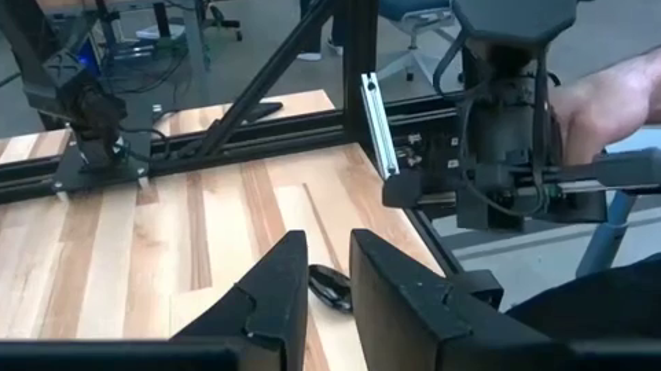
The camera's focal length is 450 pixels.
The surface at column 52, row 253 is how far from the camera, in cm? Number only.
48.6
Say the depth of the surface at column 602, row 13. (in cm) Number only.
377.2
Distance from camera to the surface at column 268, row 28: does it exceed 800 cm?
No
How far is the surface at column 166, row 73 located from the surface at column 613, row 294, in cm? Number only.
216.3
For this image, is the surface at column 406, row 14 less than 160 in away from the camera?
Yes
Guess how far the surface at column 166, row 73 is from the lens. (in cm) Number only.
227.4
